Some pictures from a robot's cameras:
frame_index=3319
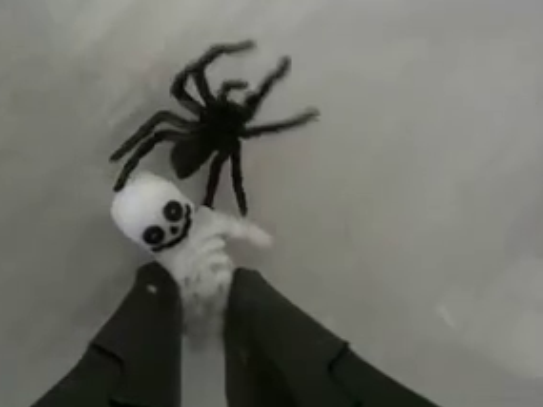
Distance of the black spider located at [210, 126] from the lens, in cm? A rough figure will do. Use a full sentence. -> In camera coordinates, the black spider located at [210, 126] has a depth of 10 cm.
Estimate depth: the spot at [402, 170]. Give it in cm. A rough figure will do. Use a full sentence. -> The range from the camera to the spot at [402, 170] is 12 cm.
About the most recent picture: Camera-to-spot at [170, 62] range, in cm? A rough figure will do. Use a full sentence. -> From the lens, the spot at [170, 62] is about 9 cm away.
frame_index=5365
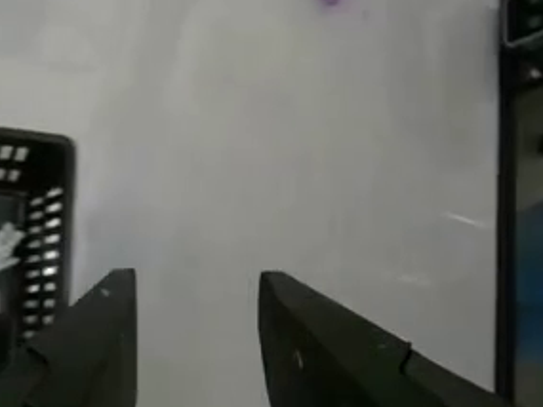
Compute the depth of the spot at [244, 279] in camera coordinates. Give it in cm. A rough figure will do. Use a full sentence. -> The distance between the lens and the spot at [244, 279] is 34 cm.
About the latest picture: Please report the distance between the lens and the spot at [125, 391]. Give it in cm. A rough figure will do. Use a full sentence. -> Relative to the camera, the spot at [125, 391] sits at a depth of 8 cm.
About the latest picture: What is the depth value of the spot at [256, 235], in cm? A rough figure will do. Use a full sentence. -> The z-distance from the camera to the spot at [256, 235] is 35 cm.
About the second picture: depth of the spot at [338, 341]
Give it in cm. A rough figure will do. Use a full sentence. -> The spot at [338, 341] has a depth from the camera of 8 cm.
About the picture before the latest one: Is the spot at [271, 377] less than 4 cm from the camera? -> no
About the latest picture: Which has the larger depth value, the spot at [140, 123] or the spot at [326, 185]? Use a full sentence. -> Of the pair the spot at [140, 123] and the spot at [326, 185], the one farther out is the spot at [326, 185].
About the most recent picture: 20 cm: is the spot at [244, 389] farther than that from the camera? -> yes
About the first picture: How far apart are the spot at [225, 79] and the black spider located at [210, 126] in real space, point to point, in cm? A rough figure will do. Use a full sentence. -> The black spider located at [210, 126] lies at a distance from the spot at [225, 79] of about 1 cm.
